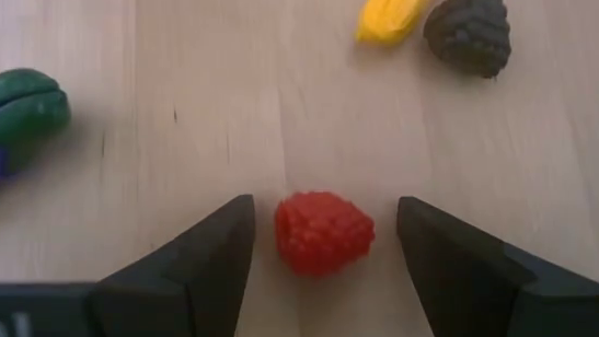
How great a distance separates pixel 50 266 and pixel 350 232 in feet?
0.322

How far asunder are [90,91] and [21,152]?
0.118 feet

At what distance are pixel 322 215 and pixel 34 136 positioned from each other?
0.274ft

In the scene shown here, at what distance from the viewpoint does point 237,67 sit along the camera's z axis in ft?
0.420

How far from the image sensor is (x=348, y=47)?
130 mm

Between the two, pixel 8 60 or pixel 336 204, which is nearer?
pixel 336 204

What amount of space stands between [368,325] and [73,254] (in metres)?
0.098

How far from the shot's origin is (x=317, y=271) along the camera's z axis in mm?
98

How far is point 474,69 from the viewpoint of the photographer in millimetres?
115

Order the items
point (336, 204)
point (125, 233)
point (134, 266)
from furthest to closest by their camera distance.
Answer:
point (125, 233) > point (336, 204) > point (134, 266)

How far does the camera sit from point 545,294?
5.4 centimetres

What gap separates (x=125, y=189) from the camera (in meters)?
0.119

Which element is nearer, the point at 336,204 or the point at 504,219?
the point at 336,204

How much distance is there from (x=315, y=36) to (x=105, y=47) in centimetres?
7.8

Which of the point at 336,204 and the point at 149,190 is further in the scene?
the point at 149,190

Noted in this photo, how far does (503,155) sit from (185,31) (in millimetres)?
122

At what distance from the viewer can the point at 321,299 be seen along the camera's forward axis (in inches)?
4.40

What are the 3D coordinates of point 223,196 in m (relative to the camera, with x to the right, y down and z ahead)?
(-0.025, 0.009, 0.118)

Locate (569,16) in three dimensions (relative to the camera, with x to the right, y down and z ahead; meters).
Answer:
(0.103, -0.058, 0.134)

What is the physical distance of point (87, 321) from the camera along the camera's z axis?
0.035 m

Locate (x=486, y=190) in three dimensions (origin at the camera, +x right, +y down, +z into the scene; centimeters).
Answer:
(6.3, 0.7, 12.0)

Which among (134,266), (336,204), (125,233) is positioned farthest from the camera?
(125,233)

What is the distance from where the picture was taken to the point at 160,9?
0.435ft
